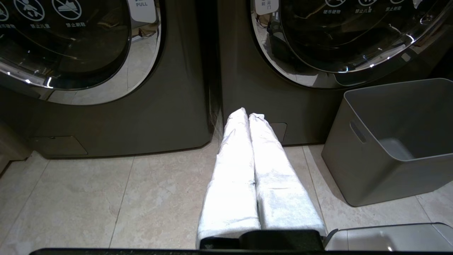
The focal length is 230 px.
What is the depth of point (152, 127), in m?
0.814
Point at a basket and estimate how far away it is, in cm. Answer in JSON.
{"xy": [371, 166], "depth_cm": 61.4}
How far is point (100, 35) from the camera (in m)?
0.547
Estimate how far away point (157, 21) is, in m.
0.524
